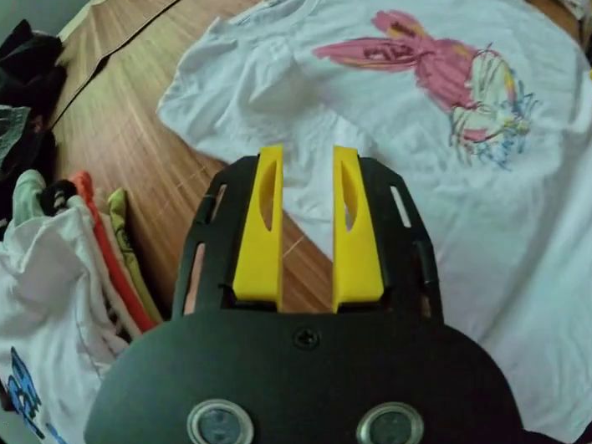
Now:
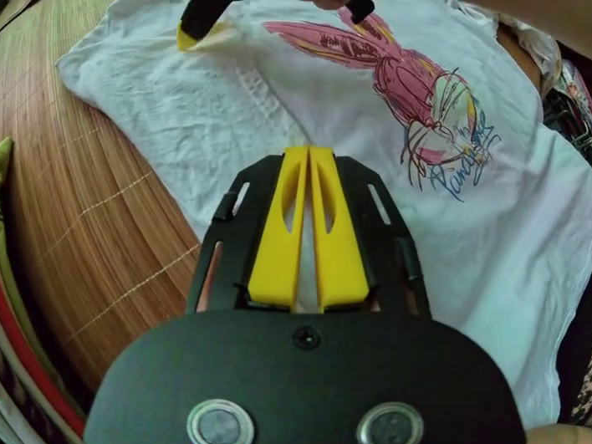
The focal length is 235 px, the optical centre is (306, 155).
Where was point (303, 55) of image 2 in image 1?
[351, 71]
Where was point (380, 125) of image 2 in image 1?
[427, 116]
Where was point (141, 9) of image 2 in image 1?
[206, 61]
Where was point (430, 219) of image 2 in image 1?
[480, 190]
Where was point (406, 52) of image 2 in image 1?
[440, 42]
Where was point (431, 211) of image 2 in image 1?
[482, 182]
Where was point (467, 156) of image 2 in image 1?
[509, 128]
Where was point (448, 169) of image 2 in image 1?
[493, 143]
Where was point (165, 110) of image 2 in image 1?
[255, 142]
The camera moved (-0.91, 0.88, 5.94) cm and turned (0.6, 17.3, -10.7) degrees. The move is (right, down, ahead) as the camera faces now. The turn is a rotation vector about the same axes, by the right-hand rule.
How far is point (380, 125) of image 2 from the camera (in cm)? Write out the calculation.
Same point in image 1: (427, 116)
Lens distortion: too large to triangulate
Depth by eye ≈ 24.1 cm
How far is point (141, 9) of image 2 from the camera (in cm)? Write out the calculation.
Same point in image 1: (206, 61)
Lens distortion: too large to triangulate
Depth by eye ≈ 24.5 cm
